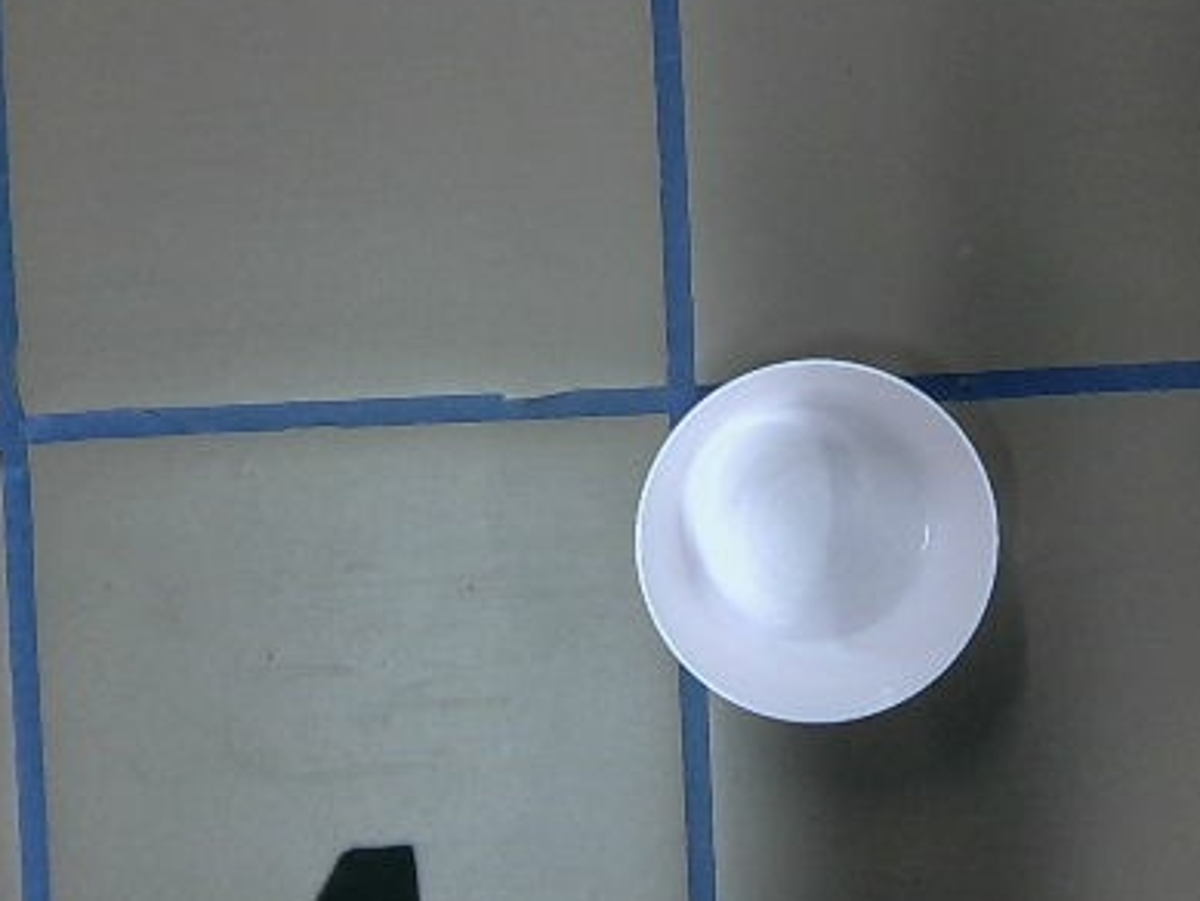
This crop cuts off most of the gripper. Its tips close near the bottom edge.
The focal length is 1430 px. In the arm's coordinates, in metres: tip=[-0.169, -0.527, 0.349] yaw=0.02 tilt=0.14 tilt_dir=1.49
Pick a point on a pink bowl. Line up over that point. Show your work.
Pink bowl: at (815, 535)
Spot straight below the gripper: (767, 540)
Offset right in the picture ≈ 0.017 m
Offset up in the picture ≈ 0.002 m
Picture right, in the arm's axes = (cos(yaw), sin(yaw)) = (cos(0.02), sin(0.02)) = (1.000, 0.020)
Picture up, in the arm's axes = (-sin(yaw), cos(yaw)) = (-0.020, 1.000)
Move = offset right · picture right + offset up · picture up = 0.017 · (1.000, 0.020) + 0.002 · (-0.020, 1.000) = (0.017, 0.002) m
Target = tip + move = (-0.169, -0.527) + (0.017, 0.002) = (-0.152, -0.525) m
Distance to move = √(0.017² + 0.002²) = 0.017 m
Lined up before the move (within 0.02 m)? 0.017 < 0.02, so yes
